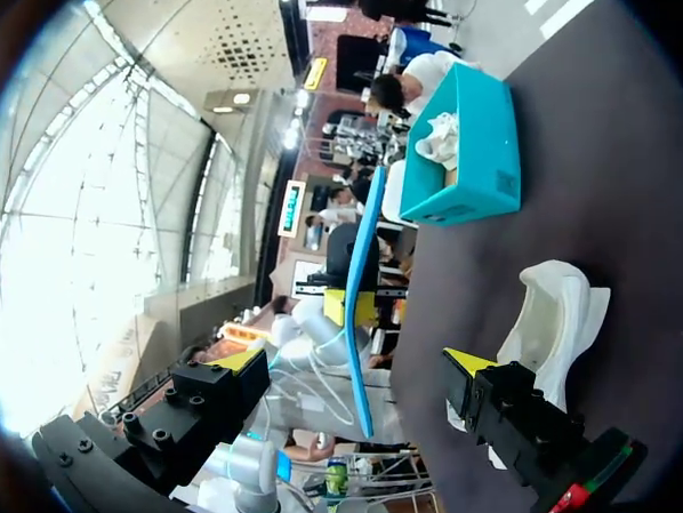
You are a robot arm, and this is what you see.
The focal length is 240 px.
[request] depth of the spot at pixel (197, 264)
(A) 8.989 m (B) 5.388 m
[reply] (B)
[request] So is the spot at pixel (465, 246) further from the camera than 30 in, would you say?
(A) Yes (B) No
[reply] (B)
